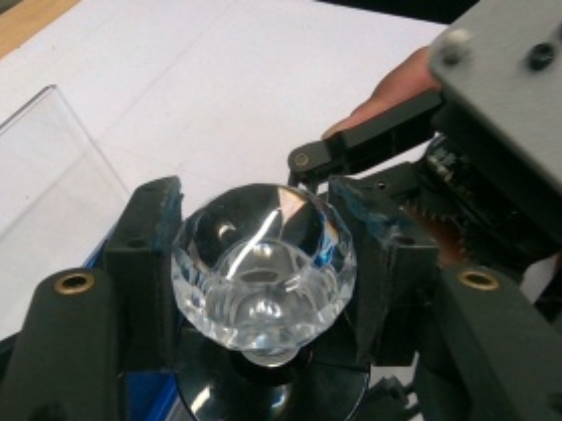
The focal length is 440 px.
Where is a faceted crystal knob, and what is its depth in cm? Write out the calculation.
Position in the image: (262, 246)
Edges: (199, 330), (326, 204)
Span in pixels = √((326 - 199)² + (330 - 204)²) = 179 px
Real span ≈ 4.0 cm
Distance from the camera = focal length · real span / span in pixels = 440 · 4.0 / 179 = 9.8 cm
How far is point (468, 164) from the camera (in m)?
0.140
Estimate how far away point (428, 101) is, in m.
0.147
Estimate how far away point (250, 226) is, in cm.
9.9
